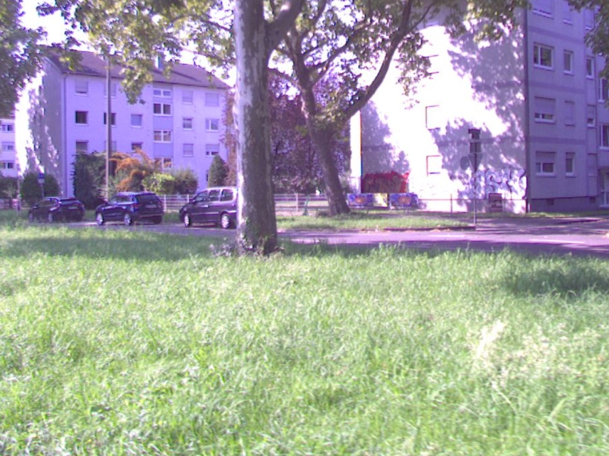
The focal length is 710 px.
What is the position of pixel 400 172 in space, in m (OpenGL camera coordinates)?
(5.62, 3.12, -41.02)

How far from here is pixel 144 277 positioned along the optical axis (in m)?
8.47

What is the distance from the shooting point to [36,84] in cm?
7321

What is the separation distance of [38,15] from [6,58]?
46.9 meters

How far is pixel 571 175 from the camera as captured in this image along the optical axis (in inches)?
1478

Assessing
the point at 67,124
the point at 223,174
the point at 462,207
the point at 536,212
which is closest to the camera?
the point at 536,212

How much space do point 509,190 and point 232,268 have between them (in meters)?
27.3

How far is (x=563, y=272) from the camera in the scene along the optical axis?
778cm

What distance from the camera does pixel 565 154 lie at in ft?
122

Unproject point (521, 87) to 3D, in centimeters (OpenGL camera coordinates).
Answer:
(1092, 684, -3425)

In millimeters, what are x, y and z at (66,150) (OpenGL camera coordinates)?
(-22026, 7250, -69492)

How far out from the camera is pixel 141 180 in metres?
52.9

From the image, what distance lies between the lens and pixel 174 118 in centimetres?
7629

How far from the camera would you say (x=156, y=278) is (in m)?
8.83

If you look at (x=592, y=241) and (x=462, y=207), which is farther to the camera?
(x=462, y=207)

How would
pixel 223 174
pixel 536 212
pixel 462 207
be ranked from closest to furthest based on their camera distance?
1. pixel 536 212
2. pixel 462 207
3. pixel 223 174

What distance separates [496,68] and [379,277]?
29.5 metres

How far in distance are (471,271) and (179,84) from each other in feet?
231

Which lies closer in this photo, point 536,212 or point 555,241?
point 555,241

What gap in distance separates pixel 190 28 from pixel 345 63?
320 inches

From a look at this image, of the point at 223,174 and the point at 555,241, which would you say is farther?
the point at 223,174

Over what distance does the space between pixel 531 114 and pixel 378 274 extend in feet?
93.9

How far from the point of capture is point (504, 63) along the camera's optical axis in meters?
34.9
